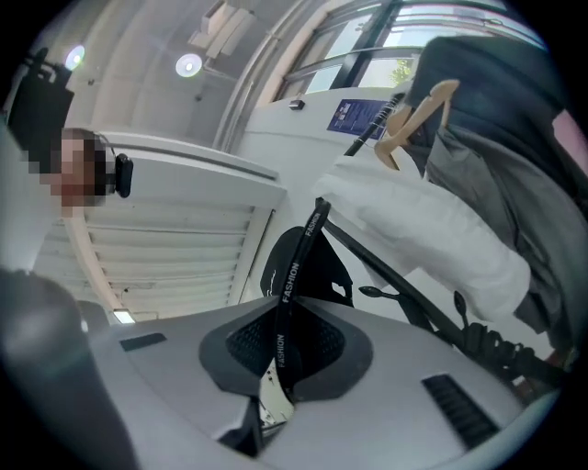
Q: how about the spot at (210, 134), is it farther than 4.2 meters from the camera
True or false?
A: False
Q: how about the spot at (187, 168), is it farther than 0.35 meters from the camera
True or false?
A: True
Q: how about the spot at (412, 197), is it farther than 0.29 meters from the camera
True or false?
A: False
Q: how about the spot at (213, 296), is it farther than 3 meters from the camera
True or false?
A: False
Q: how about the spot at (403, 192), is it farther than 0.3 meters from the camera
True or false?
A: False
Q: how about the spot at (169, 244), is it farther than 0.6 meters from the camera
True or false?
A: True
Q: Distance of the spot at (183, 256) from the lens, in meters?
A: 1.39
